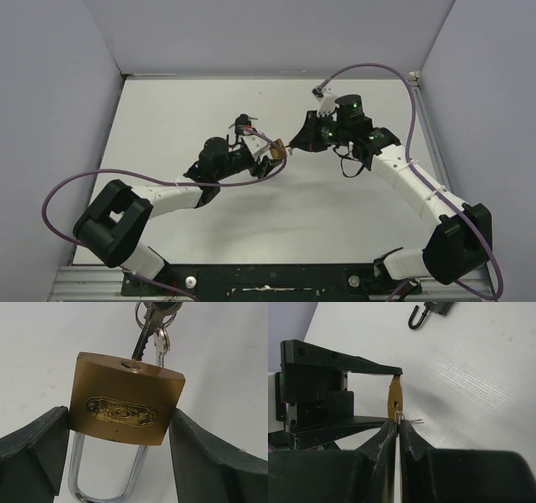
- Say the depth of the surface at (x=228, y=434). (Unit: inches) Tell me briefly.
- Along the camera's viewing axis, the surface at (x=228, y=434) is 11.5 in out.
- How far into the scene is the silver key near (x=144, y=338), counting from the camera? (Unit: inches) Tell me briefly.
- The silver key near (x=144, y=338) lies at roughly 5.1 in from the camera.
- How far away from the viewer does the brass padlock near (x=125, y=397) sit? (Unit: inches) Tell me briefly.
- The brass padlock near (x=125, y=397) lies at roughly 5.0 in from the camera.
